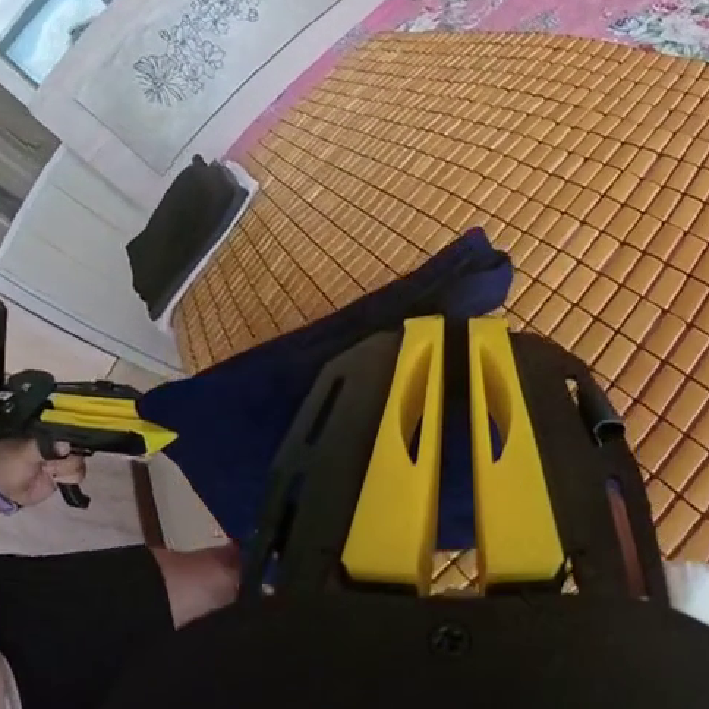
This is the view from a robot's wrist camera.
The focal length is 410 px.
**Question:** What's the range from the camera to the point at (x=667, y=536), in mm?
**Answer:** approx. 212 millimetres

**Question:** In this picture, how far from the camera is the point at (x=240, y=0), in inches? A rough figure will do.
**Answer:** approx. 32 inches

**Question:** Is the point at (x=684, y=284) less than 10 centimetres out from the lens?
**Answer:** no

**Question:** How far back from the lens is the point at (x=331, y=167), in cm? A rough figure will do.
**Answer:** approx. 66 centimetres

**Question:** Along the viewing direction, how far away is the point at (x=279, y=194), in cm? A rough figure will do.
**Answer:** approx. 74 centimetres

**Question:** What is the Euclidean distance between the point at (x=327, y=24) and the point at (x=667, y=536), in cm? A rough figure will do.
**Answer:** approx. 131 centimetres

